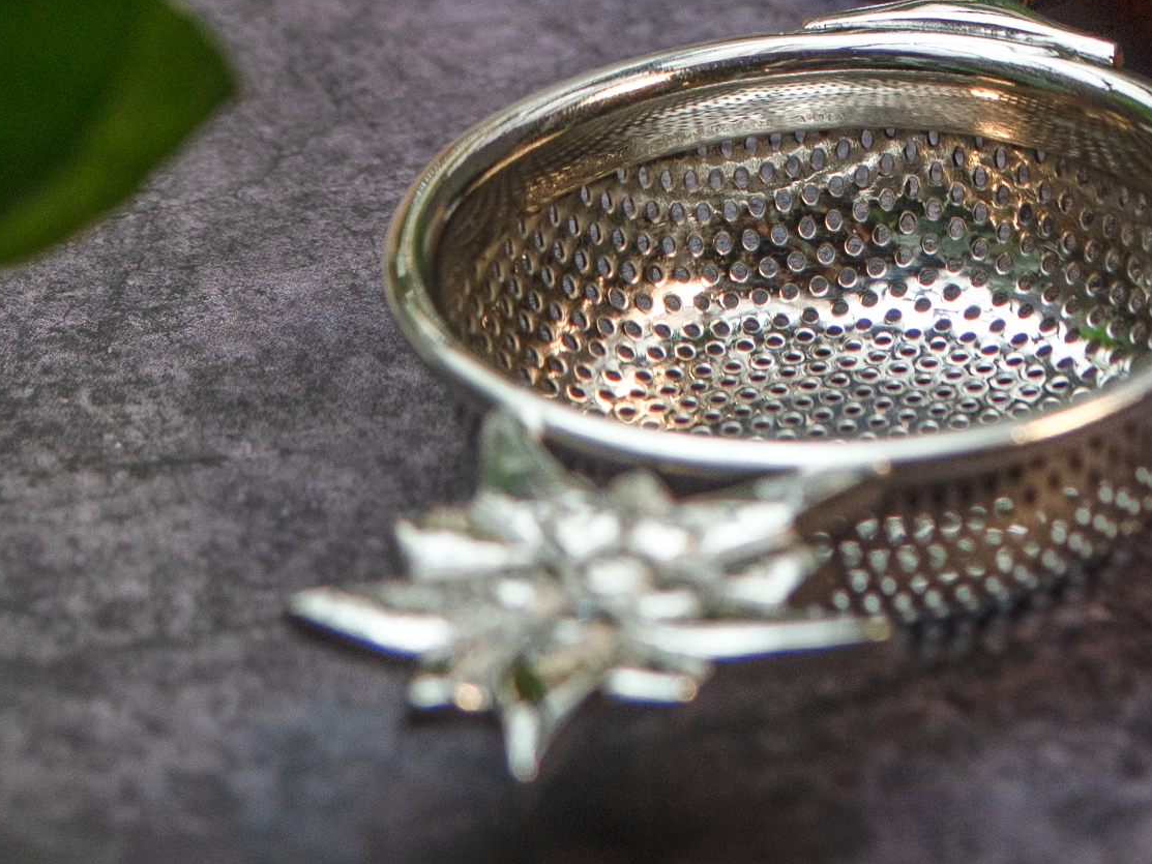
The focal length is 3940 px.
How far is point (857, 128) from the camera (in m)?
0.34
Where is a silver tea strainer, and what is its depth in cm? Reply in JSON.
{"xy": [860, 249], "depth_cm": 34.1}
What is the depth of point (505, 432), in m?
0.29
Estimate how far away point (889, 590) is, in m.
0.30
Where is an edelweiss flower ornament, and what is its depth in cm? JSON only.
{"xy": [583, 591], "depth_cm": 27.6}
